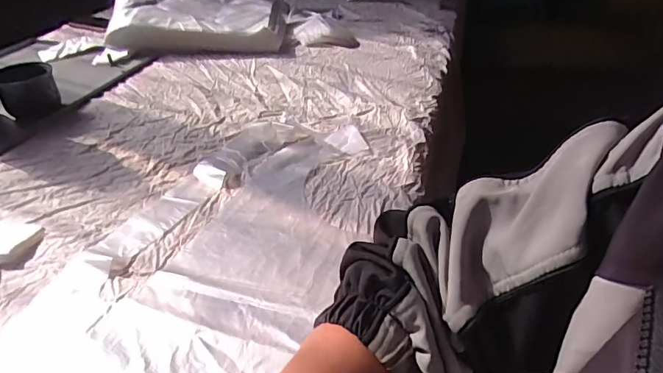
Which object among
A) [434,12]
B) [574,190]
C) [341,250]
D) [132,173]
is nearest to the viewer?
[574,190]

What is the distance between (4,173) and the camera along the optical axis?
66.0 cm

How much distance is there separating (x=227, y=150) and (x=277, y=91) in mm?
228

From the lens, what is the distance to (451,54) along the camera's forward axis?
105.2cm

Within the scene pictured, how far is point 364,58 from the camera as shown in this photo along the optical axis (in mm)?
1033

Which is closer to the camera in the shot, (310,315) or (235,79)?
(310,315)

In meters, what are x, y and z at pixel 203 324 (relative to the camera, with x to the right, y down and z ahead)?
(-0.121, 0.131, 0.450)

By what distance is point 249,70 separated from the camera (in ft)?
3.179

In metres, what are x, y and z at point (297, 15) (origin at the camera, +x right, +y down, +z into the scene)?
(-0.081, -0.410, 1.147)

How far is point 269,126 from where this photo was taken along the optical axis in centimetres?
71.4

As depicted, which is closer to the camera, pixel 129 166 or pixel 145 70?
pixel 129 166

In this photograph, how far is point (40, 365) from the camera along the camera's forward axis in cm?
41.4

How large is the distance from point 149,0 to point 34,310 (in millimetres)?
849

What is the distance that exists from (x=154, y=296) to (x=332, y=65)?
2.139ft

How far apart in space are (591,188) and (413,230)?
0.356 ft

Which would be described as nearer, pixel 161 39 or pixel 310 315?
pixel 310 315

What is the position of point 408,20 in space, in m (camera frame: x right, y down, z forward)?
(0.193, -0.419, 1.201)

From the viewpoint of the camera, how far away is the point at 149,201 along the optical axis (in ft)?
1.986

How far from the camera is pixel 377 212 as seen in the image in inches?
23.19

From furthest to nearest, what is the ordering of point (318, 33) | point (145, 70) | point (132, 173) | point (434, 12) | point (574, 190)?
point (434, 12) > point (318, 33) > point (145, 70) > point (132, 173) > point (574, 190)

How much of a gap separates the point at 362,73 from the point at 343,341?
2.355 feet

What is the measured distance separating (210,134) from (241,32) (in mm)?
365

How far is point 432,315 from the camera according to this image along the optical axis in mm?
281
